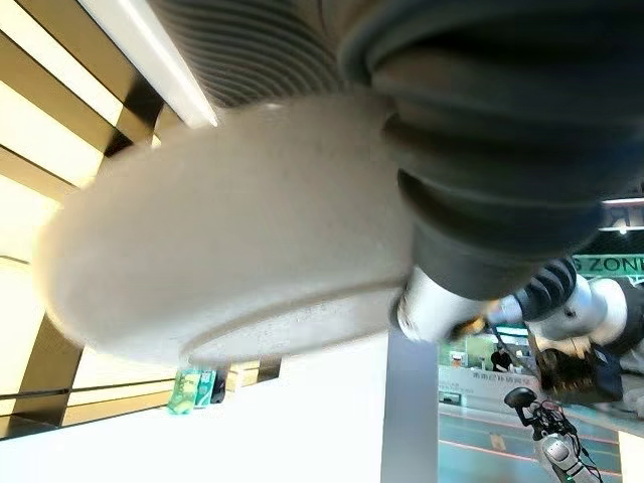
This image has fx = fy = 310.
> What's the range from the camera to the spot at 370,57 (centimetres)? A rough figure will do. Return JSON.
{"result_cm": 7}
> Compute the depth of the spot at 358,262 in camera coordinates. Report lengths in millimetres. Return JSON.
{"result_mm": 128}
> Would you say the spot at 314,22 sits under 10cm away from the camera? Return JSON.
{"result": true}
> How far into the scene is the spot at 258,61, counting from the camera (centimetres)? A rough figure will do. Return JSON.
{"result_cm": 8}
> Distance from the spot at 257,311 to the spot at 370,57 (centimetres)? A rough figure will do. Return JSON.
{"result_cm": 10}
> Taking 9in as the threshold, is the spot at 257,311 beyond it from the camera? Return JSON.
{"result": false}
